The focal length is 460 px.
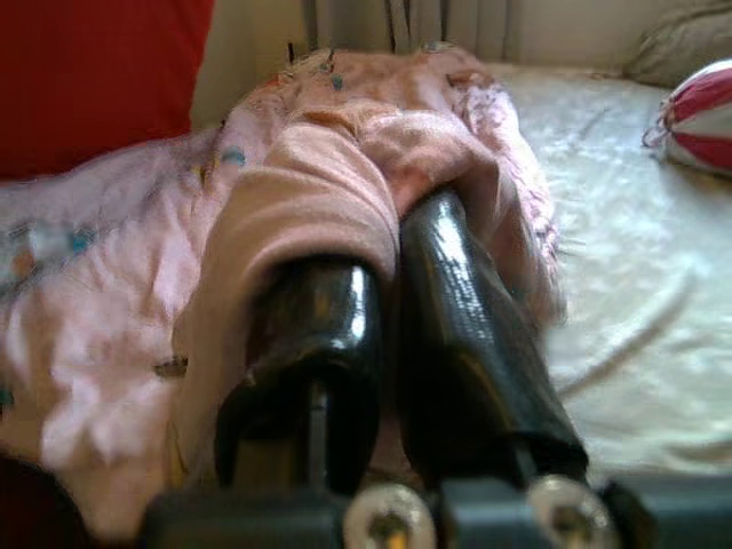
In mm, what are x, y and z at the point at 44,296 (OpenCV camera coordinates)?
(-418, 33, 600)

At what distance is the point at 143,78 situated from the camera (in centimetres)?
82.4

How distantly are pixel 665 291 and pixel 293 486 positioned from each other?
2.185 feet

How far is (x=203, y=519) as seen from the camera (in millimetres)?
50

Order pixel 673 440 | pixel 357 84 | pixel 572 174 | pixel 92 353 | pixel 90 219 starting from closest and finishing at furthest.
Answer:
1. pixel 673 440
2. pixel 92 353
3. pixel 90 219
4. pixel 572 174
5. pixel 357 84

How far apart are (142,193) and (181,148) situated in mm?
182

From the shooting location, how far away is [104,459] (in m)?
0.431

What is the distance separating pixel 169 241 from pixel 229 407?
2.251ft

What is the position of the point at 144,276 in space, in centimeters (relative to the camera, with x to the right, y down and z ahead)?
(-30.1, 0.7, 63.3)

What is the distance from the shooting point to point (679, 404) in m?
0.463

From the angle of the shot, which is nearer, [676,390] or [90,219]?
[676,390]

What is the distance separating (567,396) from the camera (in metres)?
0.481

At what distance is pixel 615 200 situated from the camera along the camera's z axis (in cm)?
79.0

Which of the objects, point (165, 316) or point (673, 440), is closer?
point (673, 440)

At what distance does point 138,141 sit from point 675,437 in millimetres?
945

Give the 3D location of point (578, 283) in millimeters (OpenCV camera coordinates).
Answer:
(294, 16, 615)

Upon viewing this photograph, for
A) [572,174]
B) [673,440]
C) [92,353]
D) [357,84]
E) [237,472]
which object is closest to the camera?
[237,472]

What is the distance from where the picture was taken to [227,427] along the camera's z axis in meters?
0.077

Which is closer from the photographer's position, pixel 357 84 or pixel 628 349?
pixel 628 349

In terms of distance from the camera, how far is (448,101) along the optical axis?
1.043 m

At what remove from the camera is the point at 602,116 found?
1.121 metres

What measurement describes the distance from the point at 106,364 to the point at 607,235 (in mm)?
715

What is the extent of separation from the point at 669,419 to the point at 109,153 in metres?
0.936
